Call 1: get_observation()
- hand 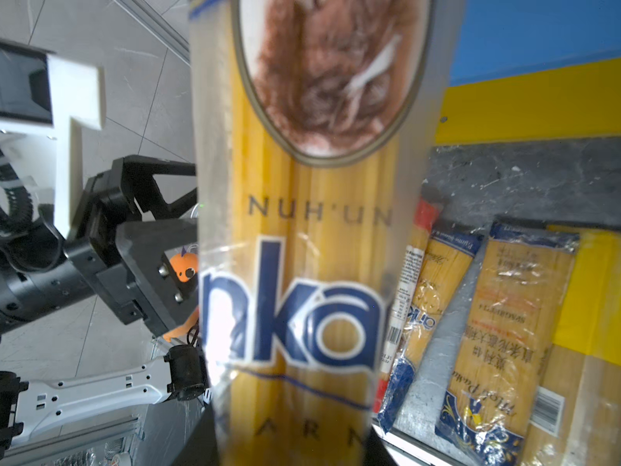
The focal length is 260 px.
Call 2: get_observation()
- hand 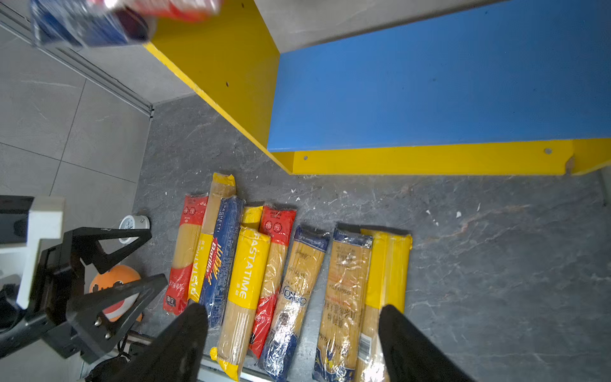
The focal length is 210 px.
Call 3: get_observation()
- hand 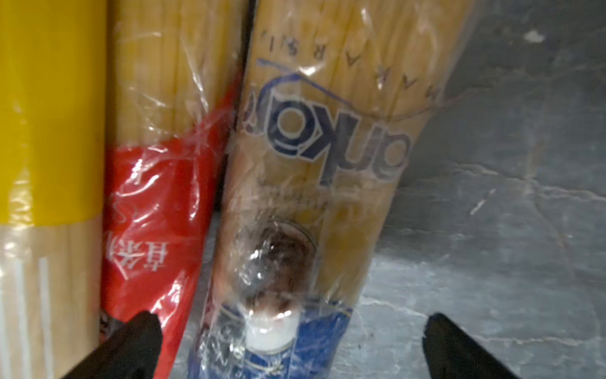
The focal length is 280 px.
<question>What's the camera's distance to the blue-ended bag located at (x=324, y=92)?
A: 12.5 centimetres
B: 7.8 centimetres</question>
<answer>B</answer>
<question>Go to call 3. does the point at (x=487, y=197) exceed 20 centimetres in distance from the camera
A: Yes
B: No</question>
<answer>B</answer>
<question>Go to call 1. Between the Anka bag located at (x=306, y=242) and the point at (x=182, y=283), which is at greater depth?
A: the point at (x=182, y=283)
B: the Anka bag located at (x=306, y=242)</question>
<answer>A</answer>
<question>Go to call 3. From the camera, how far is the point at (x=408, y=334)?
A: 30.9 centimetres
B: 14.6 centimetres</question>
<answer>B</answer>
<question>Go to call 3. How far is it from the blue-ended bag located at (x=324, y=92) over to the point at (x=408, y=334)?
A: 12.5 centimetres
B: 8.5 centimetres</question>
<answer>A</answer>
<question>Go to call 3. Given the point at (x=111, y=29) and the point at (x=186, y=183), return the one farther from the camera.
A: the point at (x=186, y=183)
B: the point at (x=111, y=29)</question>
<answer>A</answer>
